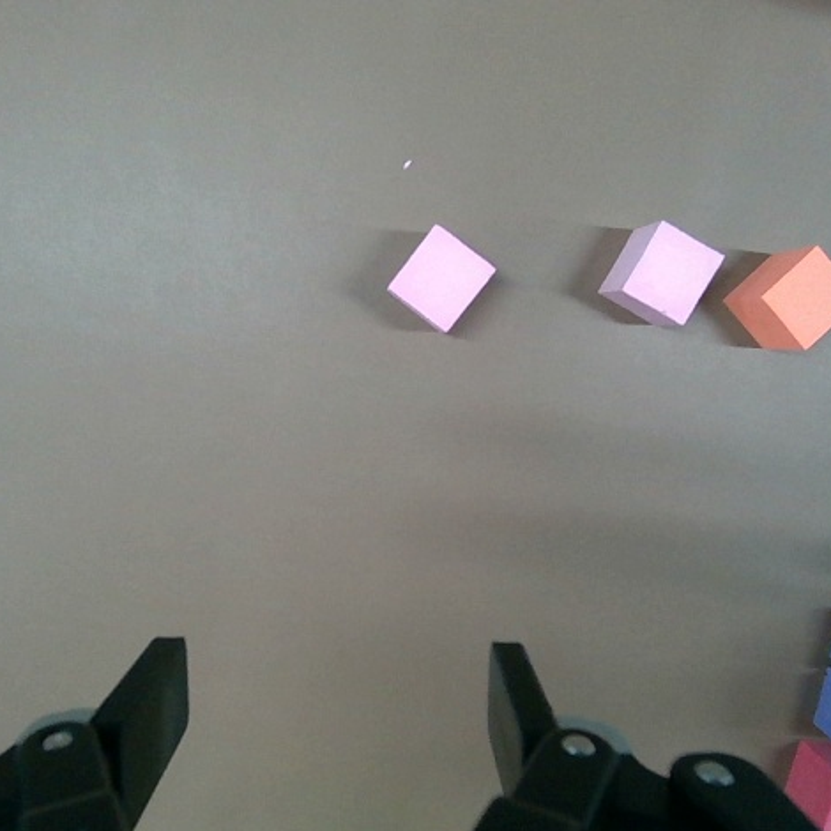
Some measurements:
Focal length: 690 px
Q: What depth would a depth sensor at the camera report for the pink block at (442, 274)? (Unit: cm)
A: 54.0 centimetres
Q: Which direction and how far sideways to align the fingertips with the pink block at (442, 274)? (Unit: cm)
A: 5.9 centimetres to the right
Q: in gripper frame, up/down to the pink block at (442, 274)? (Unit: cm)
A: 15.2 centimetres up
